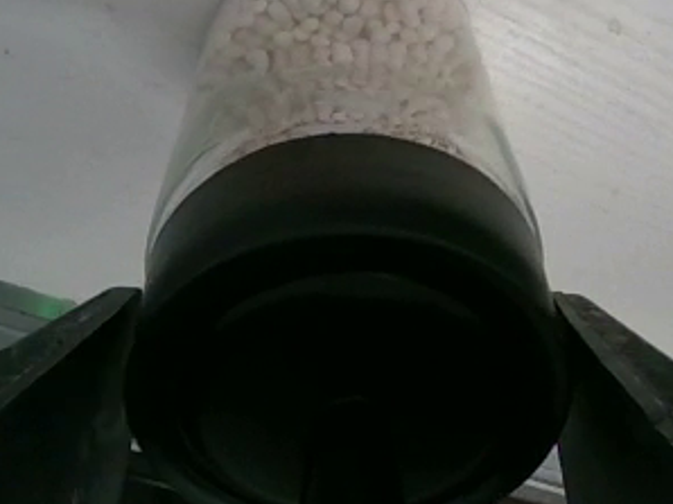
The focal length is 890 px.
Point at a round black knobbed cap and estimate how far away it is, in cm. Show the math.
Position in the image: (337, 272)
Edge pixels: (136, 342), (556, 328)
Apparent span = sqrt((556 - 136)^2 + (342 - 328)^2) = 420 px
True span ≈ 5.4 cm
Distance = focal length * true span / apparent span = 890 * 5.4 / 420 = 11.4 cm
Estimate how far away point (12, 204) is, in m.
0.233
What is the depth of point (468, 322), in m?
0.111
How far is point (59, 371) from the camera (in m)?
0.108
